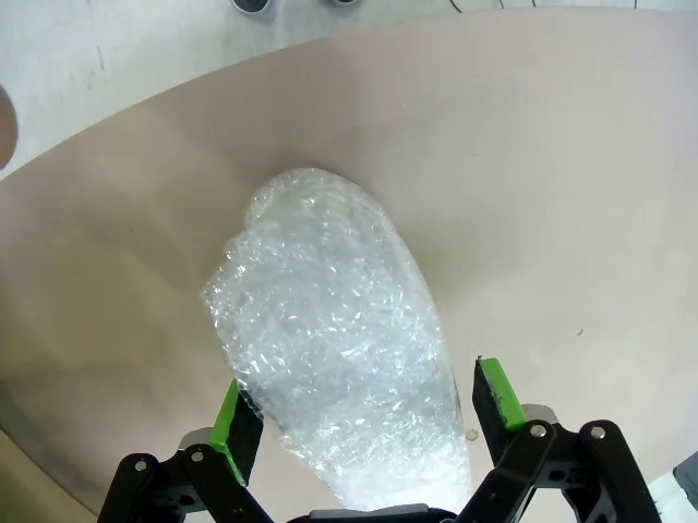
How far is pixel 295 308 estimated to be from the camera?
0.093 meters

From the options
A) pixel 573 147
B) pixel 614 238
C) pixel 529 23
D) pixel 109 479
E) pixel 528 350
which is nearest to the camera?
pixel 529 23

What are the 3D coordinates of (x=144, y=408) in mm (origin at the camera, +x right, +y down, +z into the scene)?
(-121, 84, 203)

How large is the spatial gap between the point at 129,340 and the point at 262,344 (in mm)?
127

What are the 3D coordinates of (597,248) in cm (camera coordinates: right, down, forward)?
(13.2, -0.9, 18.0)

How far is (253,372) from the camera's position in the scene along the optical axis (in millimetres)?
94

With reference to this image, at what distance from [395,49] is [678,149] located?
0.169m

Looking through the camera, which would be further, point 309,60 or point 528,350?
point 528,350

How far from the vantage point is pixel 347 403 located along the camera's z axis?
0.101 m

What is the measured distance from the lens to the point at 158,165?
0.141 m

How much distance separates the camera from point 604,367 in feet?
0.748

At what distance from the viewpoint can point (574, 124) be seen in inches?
5.80

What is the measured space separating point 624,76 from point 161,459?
13.84 inches

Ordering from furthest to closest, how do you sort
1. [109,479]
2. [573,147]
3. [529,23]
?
[109,479], [573,147], [529,23]

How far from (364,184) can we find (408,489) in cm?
11.5

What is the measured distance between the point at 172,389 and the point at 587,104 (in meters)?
0.253

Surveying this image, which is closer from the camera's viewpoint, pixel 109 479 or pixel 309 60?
pixel 309 60

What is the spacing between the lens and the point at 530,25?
12.7 cm

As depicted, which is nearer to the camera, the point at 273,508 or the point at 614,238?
the point at 614,238

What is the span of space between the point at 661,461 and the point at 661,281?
0.367 meters

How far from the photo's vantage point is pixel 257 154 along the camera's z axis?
14.4 centimetres

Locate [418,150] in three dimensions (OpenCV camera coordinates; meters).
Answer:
(0.028, -0.045, 0.149)

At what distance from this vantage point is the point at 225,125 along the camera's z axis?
0.137 m
